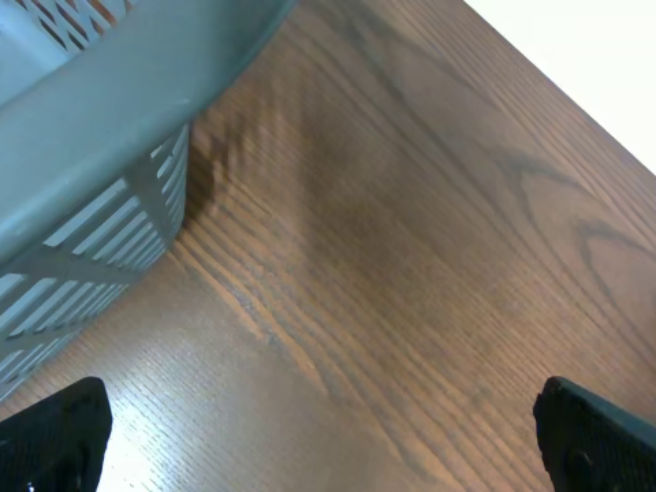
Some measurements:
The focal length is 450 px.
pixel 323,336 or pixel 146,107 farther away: Pixel 323,336
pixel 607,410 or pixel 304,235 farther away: Pixel 304,235
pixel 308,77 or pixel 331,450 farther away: Pixel 308,77
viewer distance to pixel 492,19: 418 millimetres
